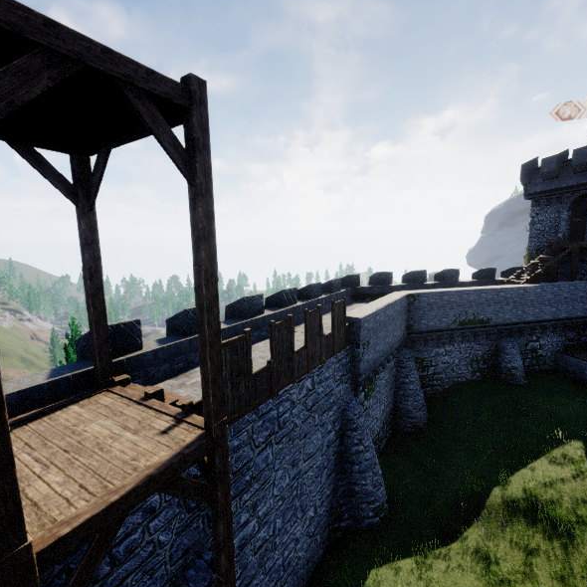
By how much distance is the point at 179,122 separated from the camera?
18.2 ft

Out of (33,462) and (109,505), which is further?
(33,462)

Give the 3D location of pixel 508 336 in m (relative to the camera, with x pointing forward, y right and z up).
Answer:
(22.88, 15.67, -3.16)

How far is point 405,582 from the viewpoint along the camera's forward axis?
1100 cm

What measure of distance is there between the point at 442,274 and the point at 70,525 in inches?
1058

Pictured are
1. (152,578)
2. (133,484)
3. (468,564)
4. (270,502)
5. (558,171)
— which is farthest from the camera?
(558,171)

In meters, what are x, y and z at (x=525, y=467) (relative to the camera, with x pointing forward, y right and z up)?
(14.54, 10.75, -8.05)

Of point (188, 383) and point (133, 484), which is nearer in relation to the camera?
point (133, 484)

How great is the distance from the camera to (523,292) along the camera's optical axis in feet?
72.6

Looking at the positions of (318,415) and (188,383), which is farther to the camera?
(318,415)

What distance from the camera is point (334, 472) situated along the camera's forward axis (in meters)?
13.3

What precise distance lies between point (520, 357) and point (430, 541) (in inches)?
622

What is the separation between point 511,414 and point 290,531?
1537 cm

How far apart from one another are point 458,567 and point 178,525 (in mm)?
10701

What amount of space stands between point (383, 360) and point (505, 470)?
7272 mm

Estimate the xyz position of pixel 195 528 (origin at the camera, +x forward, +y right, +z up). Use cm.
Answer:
(711, -217, -523)

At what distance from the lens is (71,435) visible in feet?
19.7

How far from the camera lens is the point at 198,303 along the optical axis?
18.0 ft

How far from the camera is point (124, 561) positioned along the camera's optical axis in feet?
18.9

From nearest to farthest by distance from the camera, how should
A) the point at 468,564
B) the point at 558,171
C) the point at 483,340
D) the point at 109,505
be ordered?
the point at 109,505 < the point at 468,564 < the point at 483,340 < the point at 558,171

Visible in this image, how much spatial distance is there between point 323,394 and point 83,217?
371 inches

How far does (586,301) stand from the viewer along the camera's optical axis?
2345 centimetres

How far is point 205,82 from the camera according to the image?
5.16m
